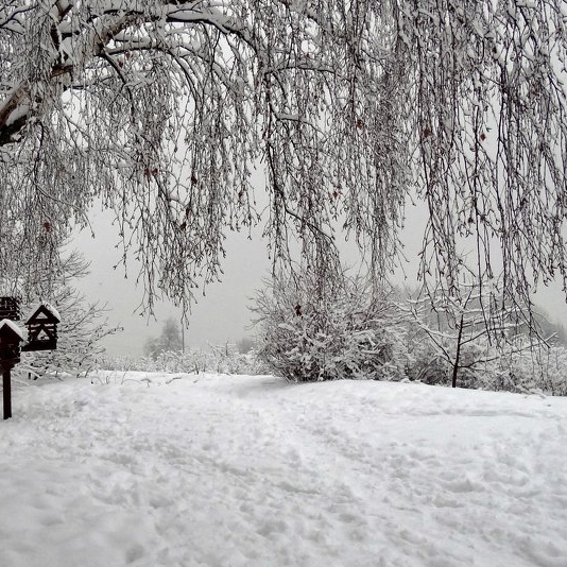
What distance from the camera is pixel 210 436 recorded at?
6.92m

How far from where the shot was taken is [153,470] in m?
5.11

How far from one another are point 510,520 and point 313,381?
318 inches

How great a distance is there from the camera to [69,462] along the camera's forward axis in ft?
16.2

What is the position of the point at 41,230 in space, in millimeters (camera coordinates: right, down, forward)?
(-1981, -430, 4263)

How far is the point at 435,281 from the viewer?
2380mm

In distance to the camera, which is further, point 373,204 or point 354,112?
point 373,204

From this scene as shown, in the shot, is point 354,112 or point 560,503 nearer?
point 354,112

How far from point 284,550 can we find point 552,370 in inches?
501

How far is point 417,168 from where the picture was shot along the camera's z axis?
2519 mm

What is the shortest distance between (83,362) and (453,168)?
1233 cm

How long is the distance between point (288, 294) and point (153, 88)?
1.69 m

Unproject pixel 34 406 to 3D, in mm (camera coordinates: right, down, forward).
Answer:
(-4450, 2191, 9441)

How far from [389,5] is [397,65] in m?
0.41

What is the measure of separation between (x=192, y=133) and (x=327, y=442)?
16.0 feet

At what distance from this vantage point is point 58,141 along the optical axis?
13.5 feet

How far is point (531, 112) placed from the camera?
2307 millimetres

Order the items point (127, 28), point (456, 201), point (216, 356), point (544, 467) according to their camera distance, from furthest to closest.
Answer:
point (216, 356)
point (544, 467)
point (127, 28)
point (456, 201)

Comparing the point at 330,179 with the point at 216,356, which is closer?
the point at 330,179

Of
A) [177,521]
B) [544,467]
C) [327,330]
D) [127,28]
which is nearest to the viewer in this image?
[127,28]

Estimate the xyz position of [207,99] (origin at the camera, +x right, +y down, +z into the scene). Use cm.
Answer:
(-45, -110, 316)

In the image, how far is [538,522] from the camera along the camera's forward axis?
13.6 ft

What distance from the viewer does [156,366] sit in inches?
953
